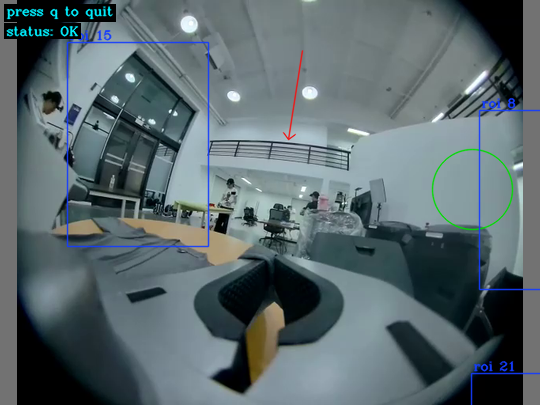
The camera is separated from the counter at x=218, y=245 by 0.60 m.
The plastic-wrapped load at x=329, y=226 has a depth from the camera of 0.91 m.
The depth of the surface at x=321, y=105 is 4.21 m.
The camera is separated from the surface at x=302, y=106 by 4.38 m.
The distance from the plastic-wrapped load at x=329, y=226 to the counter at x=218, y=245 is 0.83 m.
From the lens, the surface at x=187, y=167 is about 4.31 m away.
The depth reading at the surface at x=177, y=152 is 3.94 m.
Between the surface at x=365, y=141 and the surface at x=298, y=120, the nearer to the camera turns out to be the surface at x=365, y=141.
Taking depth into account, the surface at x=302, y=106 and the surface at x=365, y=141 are 3.20 m apart.
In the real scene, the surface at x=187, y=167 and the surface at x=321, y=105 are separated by 6.30 m, point to point.
